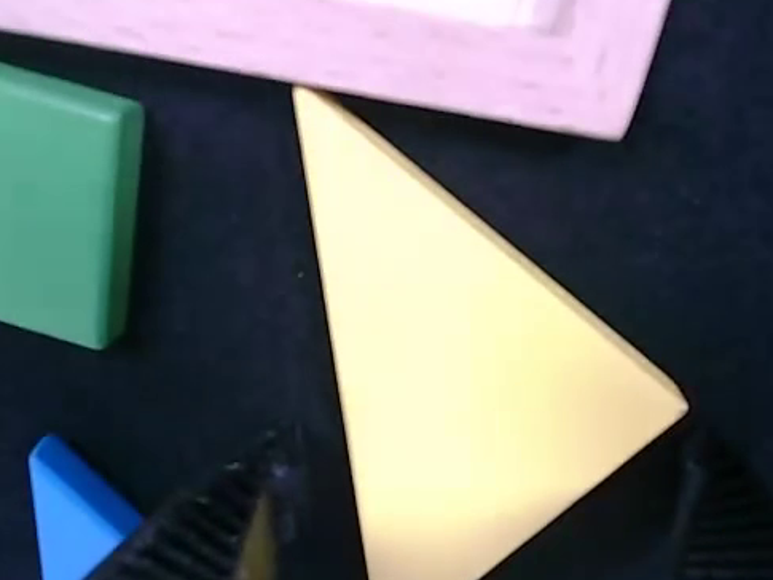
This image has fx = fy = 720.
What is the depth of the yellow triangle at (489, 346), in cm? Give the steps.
True size ≈ 4.0 cm
Edges: (337, 370), (610, 328)
Apparent size = sqrt((610 - 337)^2 + (370 - 328)^2) = 276 px
Depth = focal length * true size / apparent size = 720 * 4.0 / 276 = 10.4 cm
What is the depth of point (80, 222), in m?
0.10
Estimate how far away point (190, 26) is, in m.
0.09
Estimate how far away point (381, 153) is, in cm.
9.4
